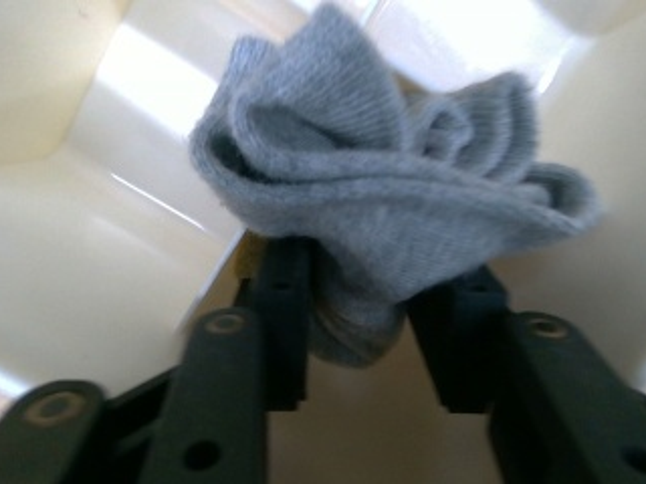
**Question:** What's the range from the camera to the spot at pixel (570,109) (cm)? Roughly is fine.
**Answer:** 11 centimeters

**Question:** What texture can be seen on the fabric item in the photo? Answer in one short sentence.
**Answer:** It has a ribbed, knitted texture with fine lines.

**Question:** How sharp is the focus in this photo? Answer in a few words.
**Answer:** Soft and somewhat blurry

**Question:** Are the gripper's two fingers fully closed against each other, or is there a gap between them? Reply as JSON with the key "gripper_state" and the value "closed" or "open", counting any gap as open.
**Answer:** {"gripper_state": "open"}

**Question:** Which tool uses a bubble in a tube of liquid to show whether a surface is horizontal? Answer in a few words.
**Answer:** A spirit level

